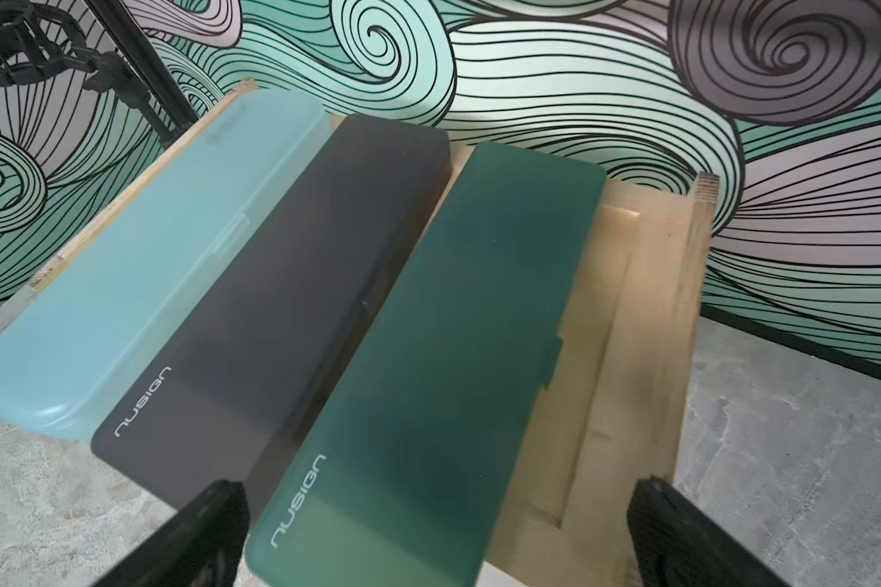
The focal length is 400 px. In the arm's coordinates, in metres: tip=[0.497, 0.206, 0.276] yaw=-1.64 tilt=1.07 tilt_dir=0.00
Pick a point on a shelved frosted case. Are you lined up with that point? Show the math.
Shelved frosted case: pixel (367, 543)
Spot straight below the gripper: (449, 522)
Error right in the picture ≈ -0.028 m
Error up in the picture ≈ -0.006 m
Picture right, in the arm's axes = (cos(yaw), sin(yaw)) = (cos(-1.64), sin(-1.64)) = (-0.069, -0.998)
Picture up, in the arm's axes = (-sin(yaw), cos(yaw)) = (0.998, -0.069)
Move = error right × picture right + error up × picture up = -0.028 × (-0.069, -0.998) + (-0.006) × (0.998, -0.069) = (-0.004, 0.028) m
Target = tip + move = (0.497, 0.206) + (-0.004, 0.028) = (0.493, 0.234) m
Length of the move = √((-0.004)² + 0.028²) = 0.028 m
Lined up (within 0.02 m)? 0.028 ≥ 0.02, so no
